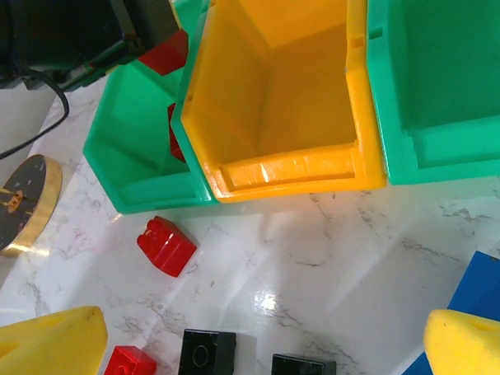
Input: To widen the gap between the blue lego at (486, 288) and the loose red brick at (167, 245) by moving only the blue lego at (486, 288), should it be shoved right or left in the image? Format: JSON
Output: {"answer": "right"}
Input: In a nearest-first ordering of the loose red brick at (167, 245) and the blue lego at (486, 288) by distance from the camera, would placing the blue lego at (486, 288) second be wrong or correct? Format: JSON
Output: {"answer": "wrong"}
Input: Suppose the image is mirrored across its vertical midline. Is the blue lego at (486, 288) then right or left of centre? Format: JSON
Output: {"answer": "left"}
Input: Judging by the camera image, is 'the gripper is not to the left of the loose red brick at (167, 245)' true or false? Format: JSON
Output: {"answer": "true"}
